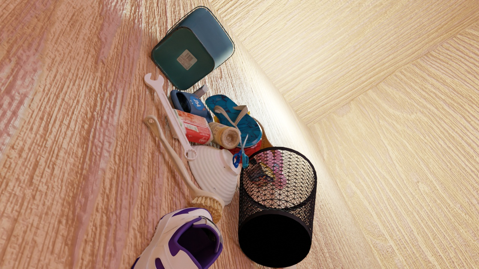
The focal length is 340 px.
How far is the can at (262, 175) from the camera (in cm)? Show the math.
Opposite edges: (247, 174), (274, 174)
True span across the view ≈ 9.1 cm
Apparent span = 274 − 247 = 27 px
Distance = focal length × true span / apparent span = 340 × 9.1 / 27 = 114.6 cm
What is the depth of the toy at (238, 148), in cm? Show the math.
Opposite edges: (214, 114), (242, 166)
True span across the view ≈ 18.2 cm
Apparent span = √((242 − 214)² + (166 − 114)²) = 59 px
Distance = focal length × true span / apparent span = 340 × 18.2 / 59 = 104.9 cm
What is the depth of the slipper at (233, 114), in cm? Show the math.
Opposite edges: (211, 95), (258, 142)
True span across the view ≈ 19.7 cm
Apparent span = √((258 − 211)² + (142 − 95)²) = 66 px
Distance = focal length × true span / apparent span = 340 × 19.7 / 66 = 101.5 cm
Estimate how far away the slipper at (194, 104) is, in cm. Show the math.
Opposite edges: (170, 96), (210, 113)
True span across the view ≈ 12.6 cm
Apparent span = √((210 − 170)² + (113 − 96)²) = 43 px
Distance = focal length × true span / apparent span = 340 × 12.6 / 43 = 99.6 cm
